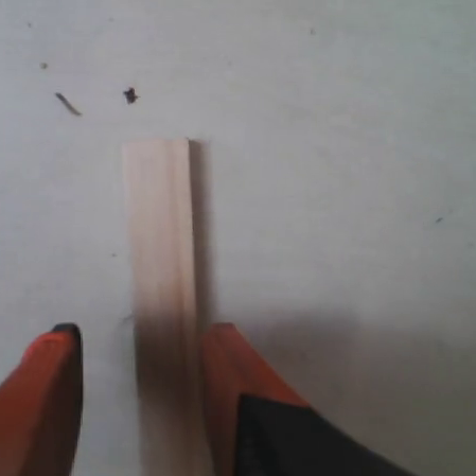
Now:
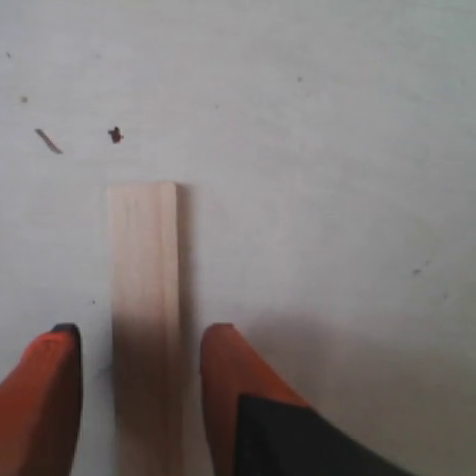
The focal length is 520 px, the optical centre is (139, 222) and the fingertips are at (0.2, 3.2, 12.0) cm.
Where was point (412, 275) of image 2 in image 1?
[434, 223]
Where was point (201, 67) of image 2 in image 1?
[213, 23]
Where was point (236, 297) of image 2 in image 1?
[253, 262]
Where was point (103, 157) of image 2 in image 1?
[119, 117]
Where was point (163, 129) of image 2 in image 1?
[176, 87]
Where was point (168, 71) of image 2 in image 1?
[179, 29]
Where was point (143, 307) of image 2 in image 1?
[160, 263]
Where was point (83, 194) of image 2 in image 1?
[100, 154]
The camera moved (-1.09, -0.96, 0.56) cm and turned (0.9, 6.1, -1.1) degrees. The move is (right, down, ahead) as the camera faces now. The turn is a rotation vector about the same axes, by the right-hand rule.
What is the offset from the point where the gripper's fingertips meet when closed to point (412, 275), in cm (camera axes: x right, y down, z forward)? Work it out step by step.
Match in image 1: (434, 223)
Lens distortion: small
Without the rotation = (434, 223) rotated by (-0.9, -6.1, 1.1) degrees = (365, 236)
Disparity in x = 365 - 412 = -47 px
Pixels from centre = 365 - 139 = 226 px
Depth = (focal length * move right - pixels from centre * move ahead) / disparity = (520 * (-1.09) - 226 * 0.56) / (-47) = (-566.8 - 126.56) / (-47) = -693.36 / (-47) = 14.8 cm
Right of the camera = (x - centre x) * depth / focal length = (412 - 139) * 14.8 / 520 = 7.8 cm
Down from the camera = (y - centre y) * depth / focal length = (275 - 222) * 14.8 / 520 = 1.5 cm
From the fingertips = (right, down, depth) - fingertips = (7.8, 1.5, 14.8) - (0.2, 3.2, 12.0) = (7.6, -1.7, 2.8) cm
If I closed now, would that point be between the fingertips? no
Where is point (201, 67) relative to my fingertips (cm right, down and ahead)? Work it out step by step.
Match in image 1: (213, 23)
Lens distortion: small
Without the rotation = (213, 23) rotated by (-0.9, -6.1, 1.1) degrees = (161, 35)
Disparity in x = 161 - 201 = -40 px
Pixels from centre = 161 - 139 = 22 px
Depth = (focal length * move right - pixels from centre * move ahead) / disparity = (520 * (-1.09) - 22 * 0.56) / (-40) = (-566.8 - 12.32) / (-40) = -579.12 / (-40) = 14.5 cm
Right of the camera = (x - centre x) * depth / focal length = (201 - 139) * 14.5 / 520 = 1.7 cm
Down from the camera = (y - centre y) * depth / focal length = (67 - 222) * 14.5 / 520 = -4.3 cm
From the fingertips = (right, down, depth) - fingertips = (1.7, -4.3, 14.5) - (0.2, 3.2, 12.0) = (1.5, -7.5, 2.5) cm
If I closed now, would that point be between the fingertips? no
